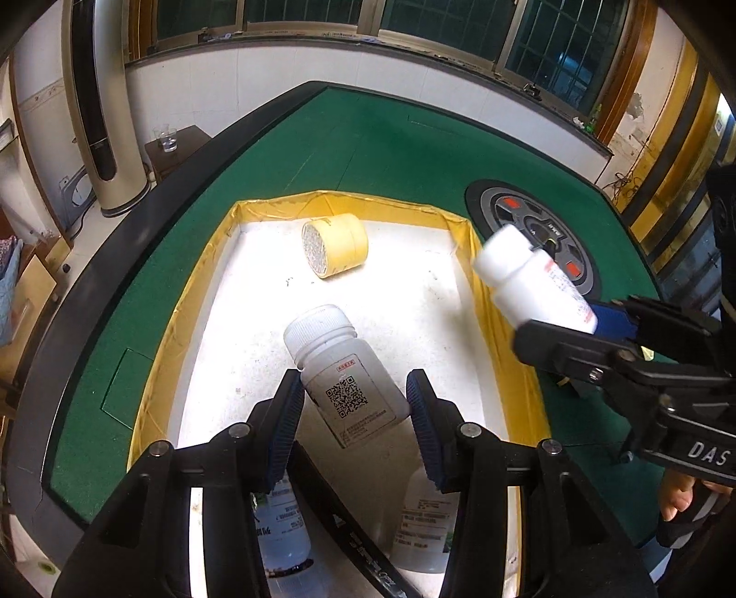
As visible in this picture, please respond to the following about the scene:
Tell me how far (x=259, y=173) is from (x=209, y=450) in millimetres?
278

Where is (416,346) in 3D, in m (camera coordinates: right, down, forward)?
(0.039, 0.027, 0.178)

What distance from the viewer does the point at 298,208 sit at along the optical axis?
0.194 metres

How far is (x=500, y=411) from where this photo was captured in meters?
0.143

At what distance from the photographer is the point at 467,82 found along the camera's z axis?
891 millimetres

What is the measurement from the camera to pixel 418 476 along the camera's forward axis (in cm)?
11.7

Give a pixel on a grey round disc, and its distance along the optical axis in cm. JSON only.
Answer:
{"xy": [520, 216], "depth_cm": 30.9}

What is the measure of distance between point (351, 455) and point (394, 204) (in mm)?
166

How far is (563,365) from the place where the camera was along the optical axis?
79 millimetres

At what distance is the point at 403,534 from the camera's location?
0.308ft

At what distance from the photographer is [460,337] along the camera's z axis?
188 millimetres

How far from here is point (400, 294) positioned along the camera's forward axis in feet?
0.657

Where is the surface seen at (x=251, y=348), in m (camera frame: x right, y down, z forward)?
(-0.060, 0.026, 0.157)

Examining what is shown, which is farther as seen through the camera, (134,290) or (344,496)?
(134,290)

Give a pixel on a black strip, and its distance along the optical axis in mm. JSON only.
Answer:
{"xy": [350, 520], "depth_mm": 101}

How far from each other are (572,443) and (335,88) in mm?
740

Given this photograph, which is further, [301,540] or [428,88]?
[428,88]

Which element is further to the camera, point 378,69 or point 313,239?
point 378,69

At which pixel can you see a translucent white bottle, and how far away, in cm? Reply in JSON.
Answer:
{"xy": [345, 364], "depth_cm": 10.3}

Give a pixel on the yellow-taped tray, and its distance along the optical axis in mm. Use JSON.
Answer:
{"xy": [465, 239], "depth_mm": 201}

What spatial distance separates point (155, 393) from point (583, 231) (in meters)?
0.559

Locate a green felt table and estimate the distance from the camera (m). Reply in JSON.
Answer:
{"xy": [377, 152], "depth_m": 0.333}
